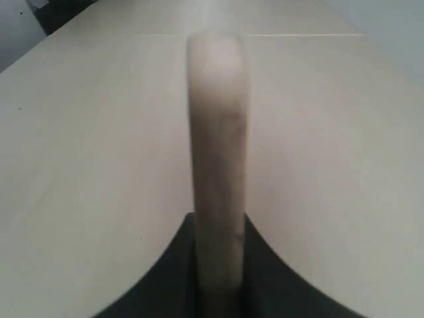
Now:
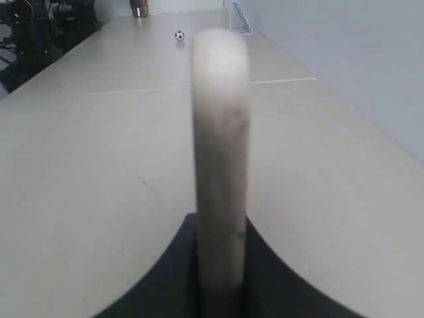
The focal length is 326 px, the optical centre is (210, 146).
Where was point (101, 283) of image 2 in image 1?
[173, 190]
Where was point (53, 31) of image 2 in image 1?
out of view
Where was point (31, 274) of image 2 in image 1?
[110, 179]
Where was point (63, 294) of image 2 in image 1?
[141, 195]
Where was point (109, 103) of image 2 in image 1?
[155, 42]
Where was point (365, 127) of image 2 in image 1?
[414, 79]
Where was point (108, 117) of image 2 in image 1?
[156, 54]
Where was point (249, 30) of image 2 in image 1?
out of view
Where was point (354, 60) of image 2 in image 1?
[409, 11]
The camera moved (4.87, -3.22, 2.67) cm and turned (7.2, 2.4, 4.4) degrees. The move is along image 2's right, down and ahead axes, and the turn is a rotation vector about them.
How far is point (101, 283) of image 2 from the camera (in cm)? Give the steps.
In image 1: (173, 190)
Lens distortion: small
With the camera's turn undone = (173, 190) rotated by (-7.2, -2.4, -4.4) degrees = (163, 236)
Shift in x = 163 − 101 = 62 px
Pixels from centre = 163 − 210 = -47 px
Depth = (focal length × move right − pixels from centre × move ahead) ÷ shift = (326 × 4.87 − (-47) × 2.67) ÷ 62 = (1587.62 − (-125.49)) ÷ 62 = 1713.11 ÷ 62 = 27.6 cm
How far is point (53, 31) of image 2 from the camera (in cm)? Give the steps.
In image 1: out of view, so can't triangulate
Depth ≈ 109.7 cm
